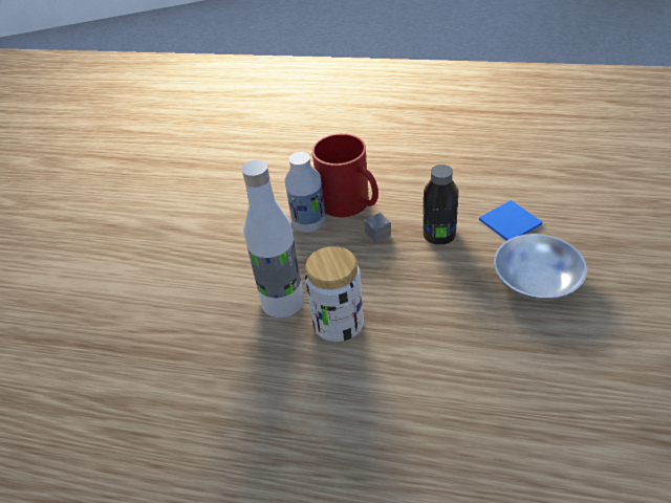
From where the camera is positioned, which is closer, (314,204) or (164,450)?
(164,450)

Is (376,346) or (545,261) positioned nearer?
(376,346)

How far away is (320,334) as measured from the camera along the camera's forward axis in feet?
2.774

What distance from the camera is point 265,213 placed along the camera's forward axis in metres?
0.774

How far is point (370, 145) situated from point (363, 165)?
189 millimetres

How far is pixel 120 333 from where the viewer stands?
0.889m

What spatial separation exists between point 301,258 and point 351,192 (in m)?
0.128

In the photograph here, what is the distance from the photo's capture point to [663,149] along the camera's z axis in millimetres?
1079

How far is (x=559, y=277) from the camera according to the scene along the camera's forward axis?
0.891m

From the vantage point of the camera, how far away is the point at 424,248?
958 mm

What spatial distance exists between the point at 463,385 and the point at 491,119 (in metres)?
0.577

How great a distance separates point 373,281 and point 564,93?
59.0 centimetres

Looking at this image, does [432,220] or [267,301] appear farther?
[432,220]

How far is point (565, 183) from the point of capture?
40.82 inches

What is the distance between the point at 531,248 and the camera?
0.916 meters

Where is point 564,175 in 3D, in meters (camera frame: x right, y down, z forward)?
(0.370, -0.123, 1.052)

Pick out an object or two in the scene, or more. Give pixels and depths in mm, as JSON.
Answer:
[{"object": "bottle", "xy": [304, 194], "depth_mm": 955}, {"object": "mug", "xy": [346, 177], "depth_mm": 970}, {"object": "bowl", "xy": [540, 267], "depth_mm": 906}, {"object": "cube", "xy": [377, 227], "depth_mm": 957}]

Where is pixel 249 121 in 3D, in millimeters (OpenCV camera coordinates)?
(-166, -250, 1247)
